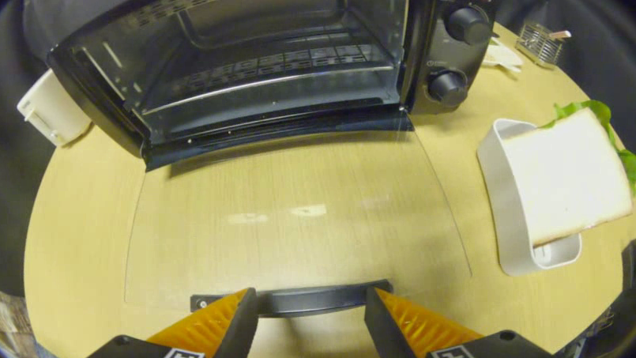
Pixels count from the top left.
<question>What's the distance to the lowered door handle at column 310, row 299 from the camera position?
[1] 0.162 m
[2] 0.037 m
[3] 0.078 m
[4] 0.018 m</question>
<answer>1</answer>
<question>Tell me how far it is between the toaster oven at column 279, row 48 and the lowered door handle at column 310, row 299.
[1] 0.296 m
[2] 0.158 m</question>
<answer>1</answer>
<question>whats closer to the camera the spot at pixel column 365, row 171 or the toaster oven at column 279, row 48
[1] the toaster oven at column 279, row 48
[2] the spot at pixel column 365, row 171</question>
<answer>2</answer>
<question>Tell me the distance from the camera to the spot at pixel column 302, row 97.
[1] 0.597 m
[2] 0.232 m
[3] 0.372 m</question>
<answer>2</answer>
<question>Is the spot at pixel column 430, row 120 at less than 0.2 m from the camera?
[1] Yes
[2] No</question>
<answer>2</answer>
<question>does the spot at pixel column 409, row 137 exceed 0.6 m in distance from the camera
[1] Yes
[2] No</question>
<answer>2</answer>
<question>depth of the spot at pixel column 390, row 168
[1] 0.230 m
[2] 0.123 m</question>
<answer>1</answer>
